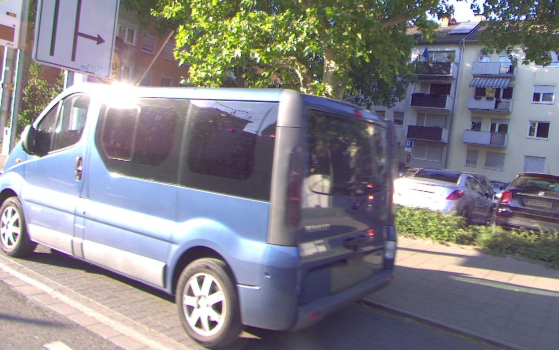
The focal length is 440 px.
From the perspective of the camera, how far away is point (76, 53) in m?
8.00

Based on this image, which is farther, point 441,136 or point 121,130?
point 441,136

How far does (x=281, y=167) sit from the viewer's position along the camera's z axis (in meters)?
2.97

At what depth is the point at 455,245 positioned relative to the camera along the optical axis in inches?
298

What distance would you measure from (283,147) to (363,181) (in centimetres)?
97

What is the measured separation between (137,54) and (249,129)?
36622 millimetres

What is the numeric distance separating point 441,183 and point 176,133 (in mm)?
7321

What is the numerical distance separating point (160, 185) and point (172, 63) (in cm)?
3813

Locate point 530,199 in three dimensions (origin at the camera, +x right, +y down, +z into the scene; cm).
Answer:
(496, 47, 808)

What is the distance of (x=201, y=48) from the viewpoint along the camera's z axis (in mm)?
13036

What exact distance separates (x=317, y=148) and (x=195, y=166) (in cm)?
107

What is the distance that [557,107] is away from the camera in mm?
31510

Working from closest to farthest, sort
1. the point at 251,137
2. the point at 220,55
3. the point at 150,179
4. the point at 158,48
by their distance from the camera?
1. the point at 251,137
2. the point at 150,179
3. the point at 220,55
4. the point at 158,48

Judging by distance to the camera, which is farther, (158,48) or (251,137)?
(158,48)

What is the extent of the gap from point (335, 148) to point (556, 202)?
6.77 m

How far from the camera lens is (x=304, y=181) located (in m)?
3.01

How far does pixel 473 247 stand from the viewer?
7.47 m

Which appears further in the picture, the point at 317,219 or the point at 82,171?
the point at 82,171

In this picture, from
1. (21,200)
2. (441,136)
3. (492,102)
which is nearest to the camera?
(21,200)

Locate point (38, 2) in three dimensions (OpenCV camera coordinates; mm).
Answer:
(-3656, -2552, 7249)

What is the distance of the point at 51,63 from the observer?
25.4 feet

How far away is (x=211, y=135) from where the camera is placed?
12.3ft

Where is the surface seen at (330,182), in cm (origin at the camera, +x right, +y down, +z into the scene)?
(38, 6, 321)
